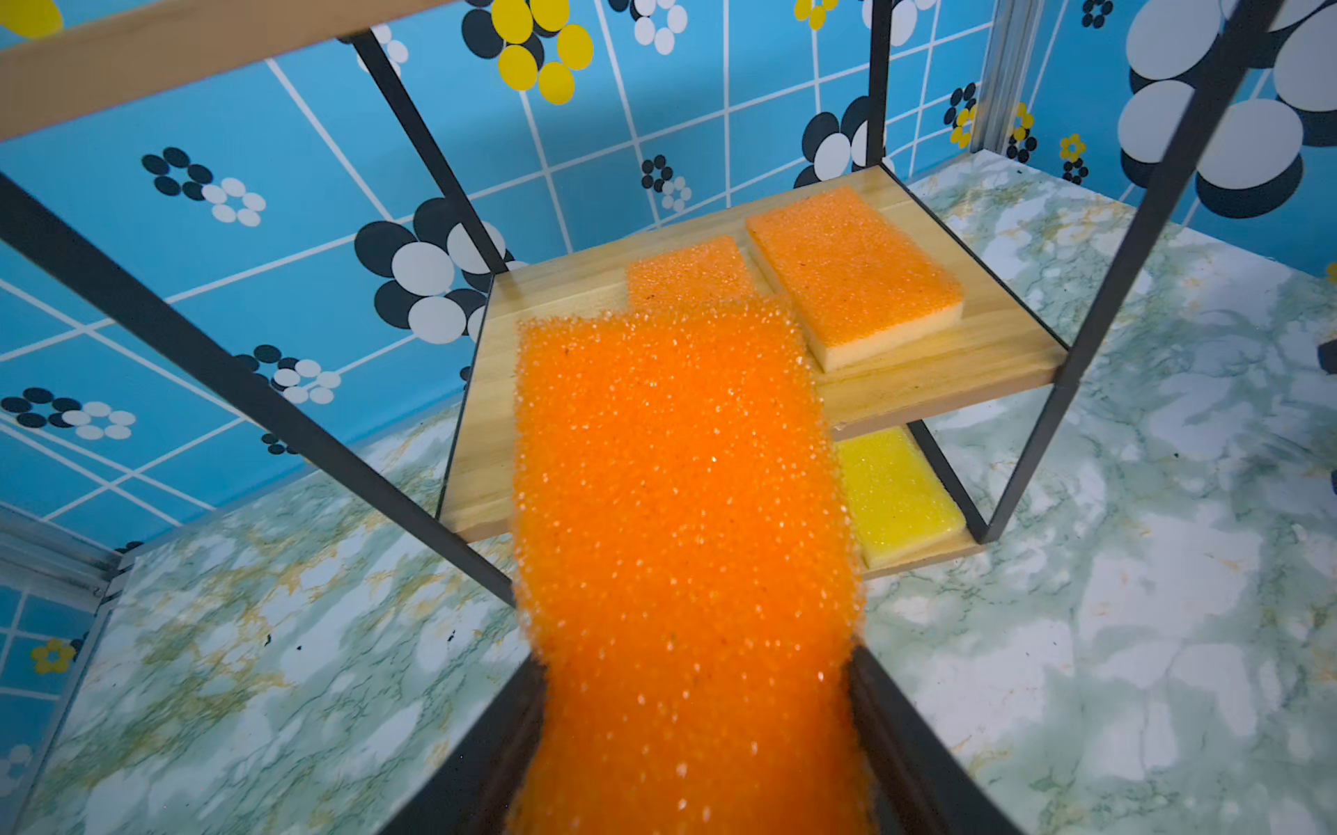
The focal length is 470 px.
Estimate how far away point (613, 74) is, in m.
0.461
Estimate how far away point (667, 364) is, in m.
0.106
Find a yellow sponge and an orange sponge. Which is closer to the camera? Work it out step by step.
Yellow sponge: at (902, 509), depth ≈ 32.3 cm
Orange sponge: at (689, 593), depth ≈ 8.3 cm
Depths: 8.3 < 32.3
Closer to the camera: orange sponge
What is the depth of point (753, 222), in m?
0.280
